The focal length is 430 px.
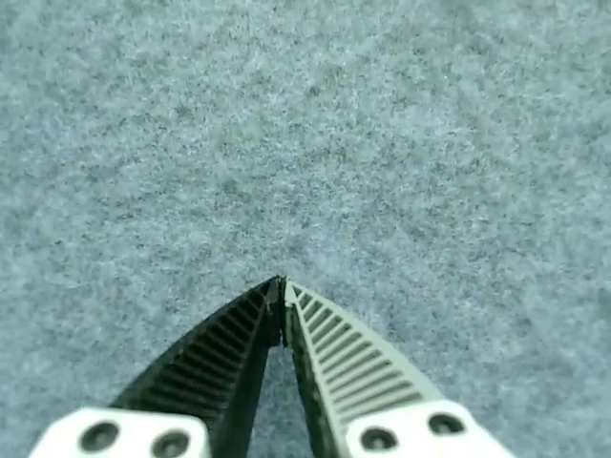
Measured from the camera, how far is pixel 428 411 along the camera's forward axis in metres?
0.075

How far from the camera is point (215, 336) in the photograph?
0.339 ft

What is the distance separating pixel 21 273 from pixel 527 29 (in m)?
0.187

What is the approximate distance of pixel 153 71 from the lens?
0.478 ft

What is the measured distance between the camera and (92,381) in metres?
0.133

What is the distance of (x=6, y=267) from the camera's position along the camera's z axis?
0.137m

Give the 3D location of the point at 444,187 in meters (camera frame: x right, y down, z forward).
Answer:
(0.045, -0.014, 0.142)

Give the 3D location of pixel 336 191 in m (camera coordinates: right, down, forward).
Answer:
(0.010, -0.013, 0.141)

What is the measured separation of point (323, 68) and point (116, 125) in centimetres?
7.1

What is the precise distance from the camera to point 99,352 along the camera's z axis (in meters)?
0.134

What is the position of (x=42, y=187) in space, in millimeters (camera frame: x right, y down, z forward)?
(-85, -14, 140)

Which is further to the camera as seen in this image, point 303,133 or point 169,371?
point 303,133

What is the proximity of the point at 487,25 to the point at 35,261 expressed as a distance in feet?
0.556

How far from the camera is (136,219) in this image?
0.139 meters

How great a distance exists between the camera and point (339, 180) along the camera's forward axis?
5.58 inches

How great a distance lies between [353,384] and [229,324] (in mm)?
36

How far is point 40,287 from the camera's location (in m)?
0.136

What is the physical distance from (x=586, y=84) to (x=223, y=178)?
0.128 metres

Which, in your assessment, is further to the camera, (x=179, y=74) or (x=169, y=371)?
(x=179, y=74)

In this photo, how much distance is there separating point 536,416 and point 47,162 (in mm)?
174
